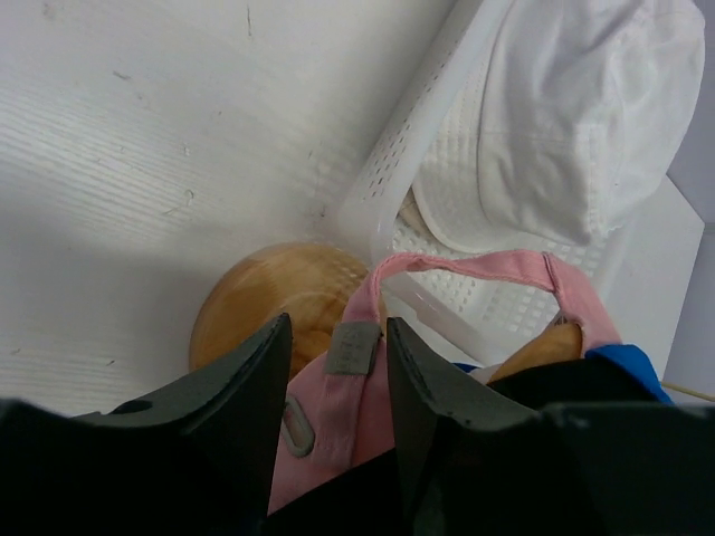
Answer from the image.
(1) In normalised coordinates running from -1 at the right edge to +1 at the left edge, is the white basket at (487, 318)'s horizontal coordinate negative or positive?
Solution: Negative.
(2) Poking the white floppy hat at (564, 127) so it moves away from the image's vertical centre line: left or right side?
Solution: Left.
